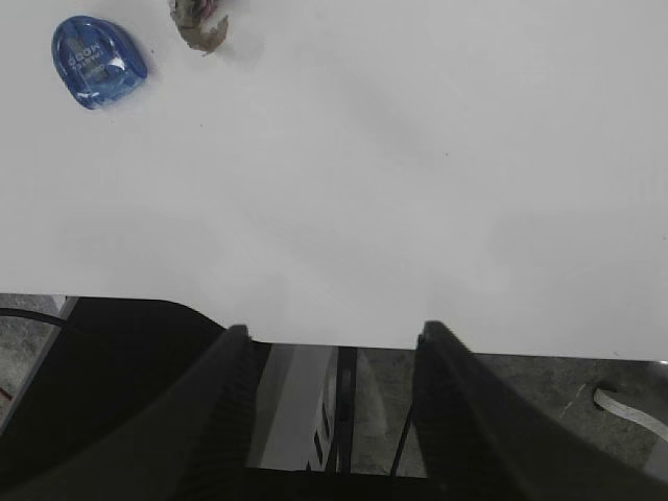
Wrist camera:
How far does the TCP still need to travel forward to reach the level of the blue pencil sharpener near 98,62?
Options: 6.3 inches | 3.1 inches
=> 6.3 inches
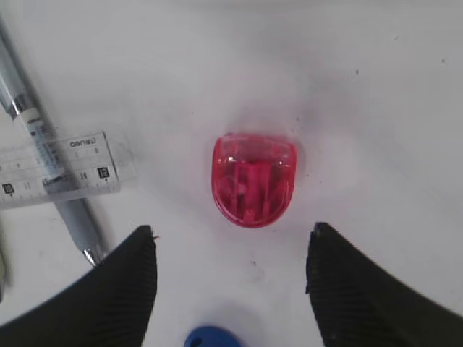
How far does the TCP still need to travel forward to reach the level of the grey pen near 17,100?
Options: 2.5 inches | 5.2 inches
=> 2.5 inches
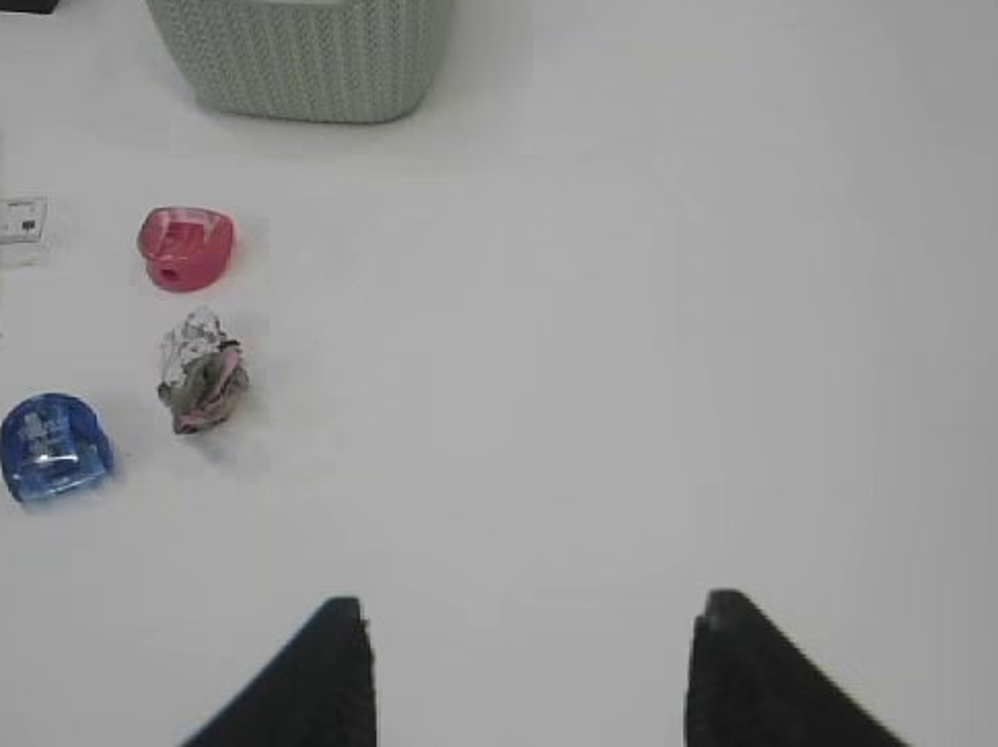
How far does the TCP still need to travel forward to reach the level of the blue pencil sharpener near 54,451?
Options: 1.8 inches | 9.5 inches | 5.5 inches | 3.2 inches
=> 9.5 inches
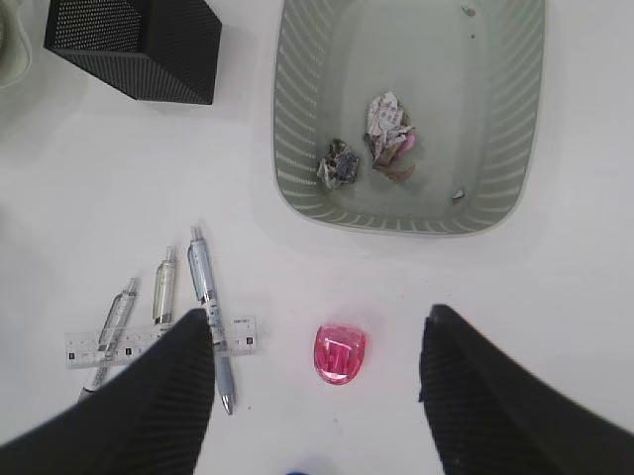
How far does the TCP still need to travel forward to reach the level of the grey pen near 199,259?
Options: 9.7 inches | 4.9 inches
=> 9.7 inches
